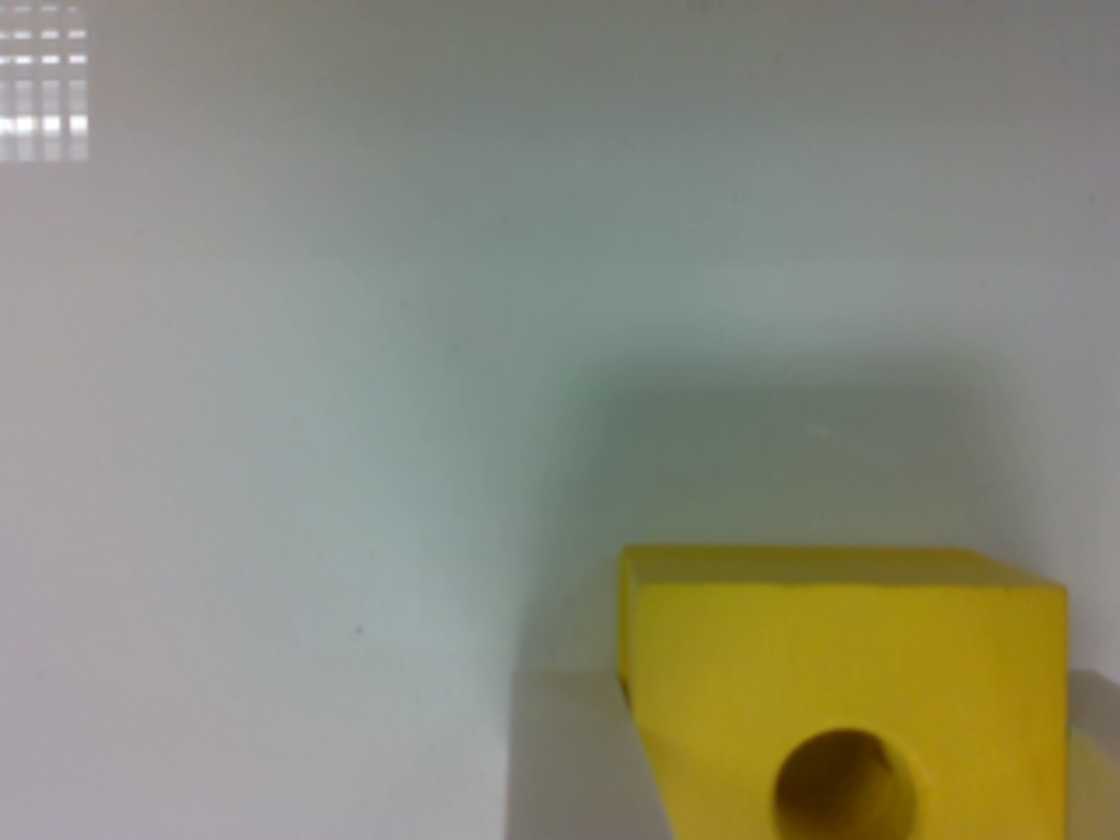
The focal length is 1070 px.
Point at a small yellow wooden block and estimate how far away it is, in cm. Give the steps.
Location: (824, 691)
Endpoints: (631, 693), (1065, 693)
Apparent span = 1065 − 631 = 434 px
Physical span ≈ 4.9 cm
Distance from the camera = focal length × physical span / apparent span = 1070 × 4.9 / 434 = 12.1 cm
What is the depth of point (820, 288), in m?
0.152
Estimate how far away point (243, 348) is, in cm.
15.2
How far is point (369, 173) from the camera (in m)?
0.151
